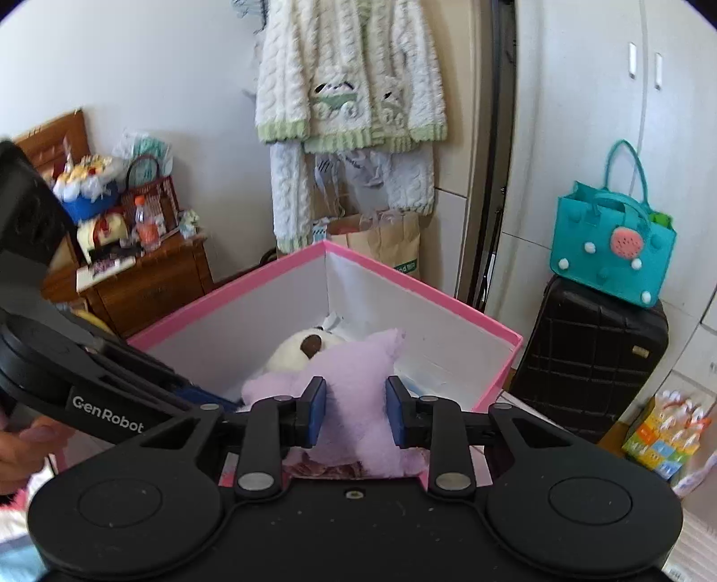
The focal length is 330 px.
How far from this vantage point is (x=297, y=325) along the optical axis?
338 millimetres

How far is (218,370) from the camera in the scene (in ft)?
0.93

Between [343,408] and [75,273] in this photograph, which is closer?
[343,408]

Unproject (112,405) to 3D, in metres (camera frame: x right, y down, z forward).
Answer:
(-0.079, 0.031, 0.085)

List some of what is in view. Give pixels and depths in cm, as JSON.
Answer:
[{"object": "knitted cardigan", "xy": [350, 76], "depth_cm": 70.3}, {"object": "teal bag", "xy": [614, 251], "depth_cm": 54.5}, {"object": "black suitcase", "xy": [592, 358], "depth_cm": 66.0}]

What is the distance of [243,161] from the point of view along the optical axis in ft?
4.19

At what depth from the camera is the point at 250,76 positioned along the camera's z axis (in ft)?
3.44

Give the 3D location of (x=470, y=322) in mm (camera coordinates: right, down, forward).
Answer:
(85, 8, 236)

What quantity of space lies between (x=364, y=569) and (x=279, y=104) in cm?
85.1

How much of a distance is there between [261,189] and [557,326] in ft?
4.23

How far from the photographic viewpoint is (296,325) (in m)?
0.34

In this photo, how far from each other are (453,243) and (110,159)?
127.7 centimetres

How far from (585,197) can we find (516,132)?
26.1 cm

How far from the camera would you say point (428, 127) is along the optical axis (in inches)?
34.12

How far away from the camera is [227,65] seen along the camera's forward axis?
3.250ft

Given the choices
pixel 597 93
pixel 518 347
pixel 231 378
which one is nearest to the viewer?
pixel 518 347

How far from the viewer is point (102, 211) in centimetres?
83.5
